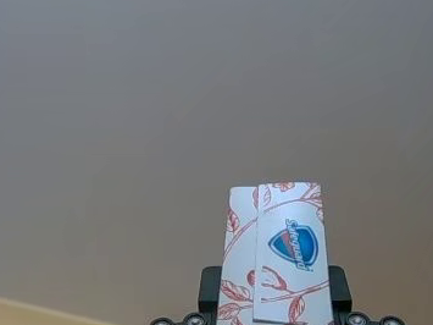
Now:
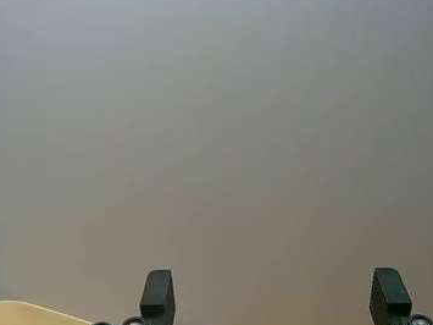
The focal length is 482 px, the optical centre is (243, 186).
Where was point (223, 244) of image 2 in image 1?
hidden
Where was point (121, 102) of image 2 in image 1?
[118, 18]
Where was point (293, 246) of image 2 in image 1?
[379, 214]
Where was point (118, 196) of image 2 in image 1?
[121, 155]
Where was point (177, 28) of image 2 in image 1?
out of view
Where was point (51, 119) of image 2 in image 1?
[15, 49]
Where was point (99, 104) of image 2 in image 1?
[85, 24]
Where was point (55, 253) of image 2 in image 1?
[36, 235]
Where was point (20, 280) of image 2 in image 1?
out of view
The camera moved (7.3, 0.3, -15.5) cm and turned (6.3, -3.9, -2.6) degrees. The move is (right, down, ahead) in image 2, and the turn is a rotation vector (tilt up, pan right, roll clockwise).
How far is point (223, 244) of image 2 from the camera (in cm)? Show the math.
Match in image 1: hidden, so can't triangulate
Depth ≈ 53.8 cm
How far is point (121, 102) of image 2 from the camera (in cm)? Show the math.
Match in image 1: (118, 18)
Lens distortion: small
Without the rotation = (118, 18) rotated by (-6.3, 3.9, 2.6) degrees = (162, 73)
Disparity in x = 162 - 121 = 41 px
Pixels from centre = 162 - 243 = -81 px
Depth = (focal length · move right - pixels from centre · move ahead) / disparity = (482 · 7.3 - (-81) · (-15.5)) / 41 = (3518.6 - 1255.5) / 41 = 2263.1 / 41 = 55.2 cm
